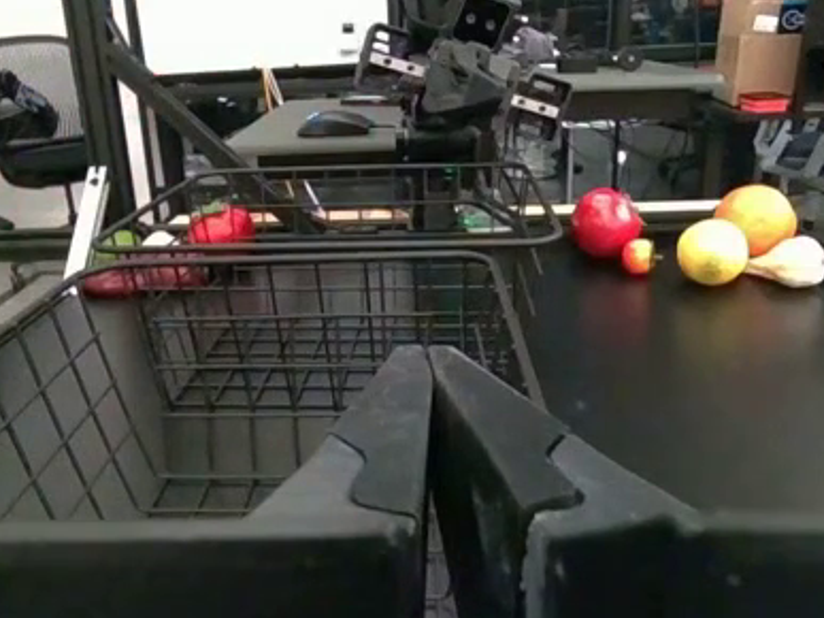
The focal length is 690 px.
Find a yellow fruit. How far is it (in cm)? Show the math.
Pixel: (714, 252)
Opposite edges: (713, 220), (713, 284)
Span in the image = 284 - 220 = 64 px
Real span ≈ 5.8 cm
Depth = focal length × real span / span in the image = 690 × 5.8 / 64 = 62.5 cm
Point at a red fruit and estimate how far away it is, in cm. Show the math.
Pixel: (605, 220)
Opposite edges: (573, 222), (641, 222)
Span in the image = 641 - 573 = 68 px
Real span ≈ 6.5 cm
Depth = focal length × real span / span in the image = 690 × 6.5 / 68 = 66.0 cm
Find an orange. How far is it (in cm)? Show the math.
Pixel: (756, 209)
Opposite edges: (734, 190), (781, 240)
Span in the image = √((781 - 734)² + (240 - 190)²) = 69 px
Real span ≈ 6.2 cm
Depth = focal length × real span / span in the image = 690 × 6.2 / 69 = 62.0 cm
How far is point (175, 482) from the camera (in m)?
0.397
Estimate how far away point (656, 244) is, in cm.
75.2
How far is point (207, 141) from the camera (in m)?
0.784
